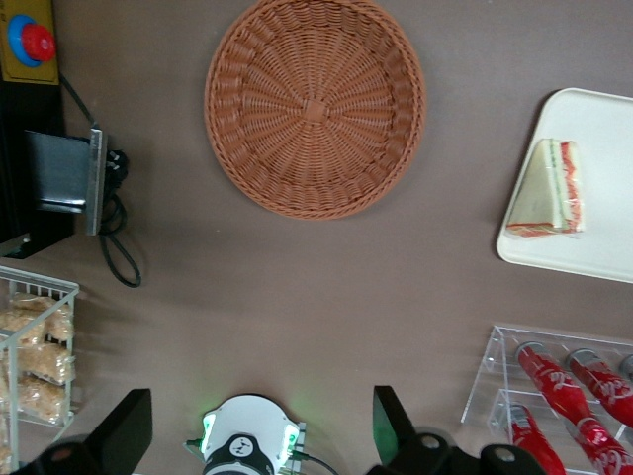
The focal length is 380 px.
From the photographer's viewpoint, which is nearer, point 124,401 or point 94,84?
point 124,401

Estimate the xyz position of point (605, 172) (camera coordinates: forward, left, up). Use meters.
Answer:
(0.571, -0.429, 0.105)

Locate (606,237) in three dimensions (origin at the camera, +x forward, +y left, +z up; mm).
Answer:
(604, -456, 7)

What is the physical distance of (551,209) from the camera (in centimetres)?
50.7

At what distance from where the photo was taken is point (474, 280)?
25.17 inches

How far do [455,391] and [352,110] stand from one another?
53.8cm

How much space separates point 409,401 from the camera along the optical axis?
0.73m

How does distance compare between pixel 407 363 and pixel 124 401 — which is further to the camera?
pixel 407 363

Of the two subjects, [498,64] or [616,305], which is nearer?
[498,64]

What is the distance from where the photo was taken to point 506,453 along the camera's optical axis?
97 mm

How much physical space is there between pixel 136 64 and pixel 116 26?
0.05 meters

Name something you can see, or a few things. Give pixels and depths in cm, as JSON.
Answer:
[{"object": "sandwich", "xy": [549, 193], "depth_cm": 51.8}, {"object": "reddish-brown woven basket", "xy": [315, 104], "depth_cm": 54.5}, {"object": "cream tray", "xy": [603, 139], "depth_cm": 55.5}]

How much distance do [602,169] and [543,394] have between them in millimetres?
359

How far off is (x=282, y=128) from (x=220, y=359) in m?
0.44

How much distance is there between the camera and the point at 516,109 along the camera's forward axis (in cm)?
54.8

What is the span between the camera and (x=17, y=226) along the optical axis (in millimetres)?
500

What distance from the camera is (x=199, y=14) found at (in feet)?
1.72

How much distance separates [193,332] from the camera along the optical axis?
697 millimetres
